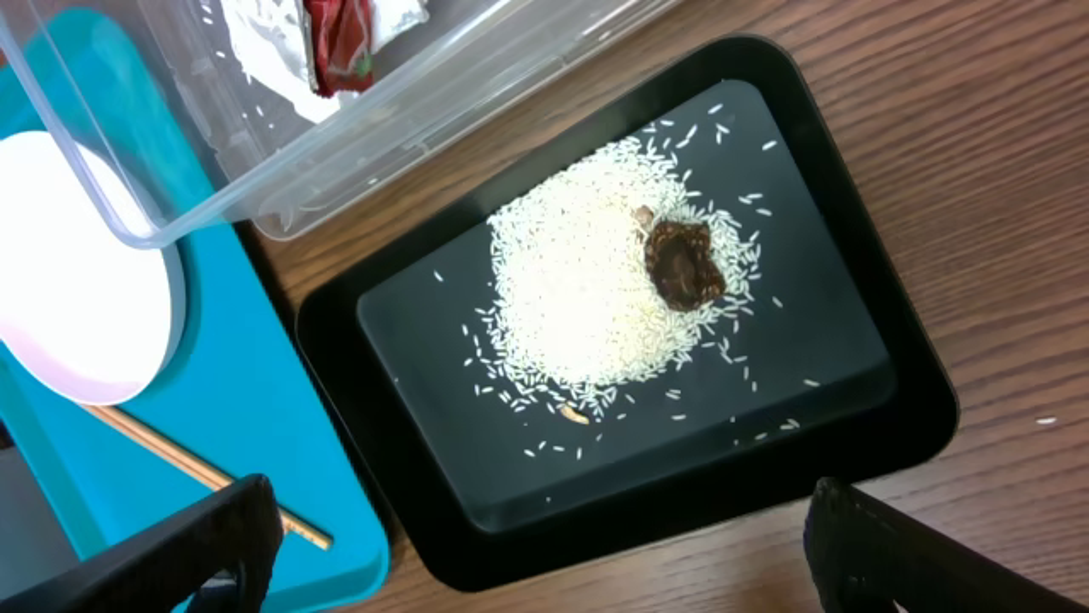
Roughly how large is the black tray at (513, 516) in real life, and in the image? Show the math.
Actual size ≈ 27.7 cm
Edges: (369, 468), (872, 226)
Size in the image = √((872 − 369)² + (468 − 226)²) = 558 px
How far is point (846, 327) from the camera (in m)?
0.252
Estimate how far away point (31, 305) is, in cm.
40.0
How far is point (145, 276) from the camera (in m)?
0.367
